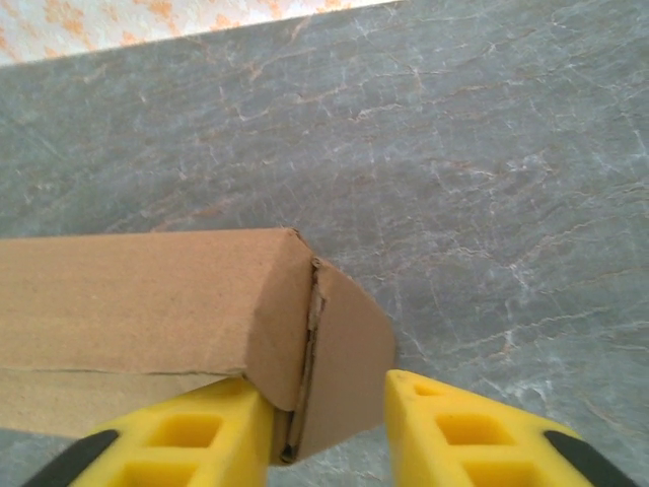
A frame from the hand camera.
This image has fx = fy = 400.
Q: how far are the fingertips from the cardboard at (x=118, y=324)? -> about 0.052 metres
